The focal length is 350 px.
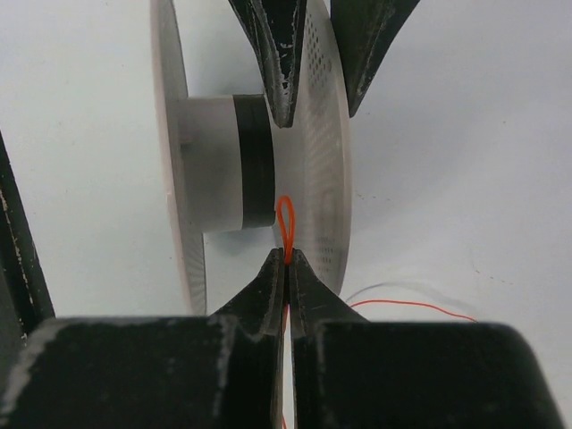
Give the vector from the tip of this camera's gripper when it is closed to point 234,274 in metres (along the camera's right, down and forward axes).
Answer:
(-0.049, 0.036, 0.166)

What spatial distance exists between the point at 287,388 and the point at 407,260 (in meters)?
0.268

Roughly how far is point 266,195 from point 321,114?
5.0cm

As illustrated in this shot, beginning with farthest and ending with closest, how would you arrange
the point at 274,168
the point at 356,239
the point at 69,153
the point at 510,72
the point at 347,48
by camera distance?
the point at 510,72 → the point at 356,239 → the point at 69,153 → the point at 274,168 → the point at 347,48

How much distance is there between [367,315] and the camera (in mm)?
342

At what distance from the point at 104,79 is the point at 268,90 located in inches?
9.16

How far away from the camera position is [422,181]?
13.86 inches

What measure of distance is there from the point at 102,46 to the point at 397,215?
0.304 m

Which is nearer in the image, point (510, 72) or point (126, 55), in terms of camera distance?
point (126, 55)

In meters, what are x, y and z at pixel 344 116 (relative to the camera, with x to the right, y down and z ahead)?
(0.019, -0.036, 0.125)

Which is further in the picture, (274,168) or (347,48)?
(274,168)

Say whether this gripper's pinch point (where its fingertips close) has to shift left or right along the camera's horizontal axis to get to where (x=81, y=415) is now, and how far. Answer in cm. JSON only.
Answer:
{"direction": "left", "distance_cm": 1.6}

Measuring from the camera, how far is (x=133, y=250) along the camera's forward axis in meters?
0.298

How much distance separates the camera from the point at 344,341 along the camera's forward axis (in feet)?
0.108

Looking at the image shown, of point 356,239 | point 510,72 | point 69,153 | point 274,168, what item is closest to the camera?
point 274,168

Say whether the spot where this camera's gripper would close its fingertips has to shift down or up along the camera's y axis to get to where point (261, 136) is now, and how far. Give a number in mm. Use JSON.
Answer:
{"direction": "up", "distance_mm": 56}

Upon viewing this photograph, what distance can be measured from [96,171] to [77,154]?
2.0cm

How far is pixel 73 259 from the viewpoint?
28.9 cm

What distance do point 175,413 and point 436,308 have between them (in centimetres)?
37.4

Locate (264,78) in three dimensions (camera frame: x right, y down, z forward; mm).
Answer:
(-9, -50, 125)

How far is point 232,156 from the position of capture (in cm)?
16.8

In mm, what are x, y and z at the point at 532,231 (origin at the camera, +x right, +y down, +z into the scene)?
(266, 17, 381)

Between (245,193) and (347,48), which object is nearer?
(347,48)

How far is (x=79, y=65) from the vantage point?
0.286 meters

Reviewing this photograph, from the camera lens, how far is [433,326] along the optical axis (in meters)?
0.034

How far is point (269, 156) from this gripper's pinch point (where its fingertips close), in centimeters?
5.2

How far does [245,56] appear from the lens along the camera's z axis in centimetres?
31.3
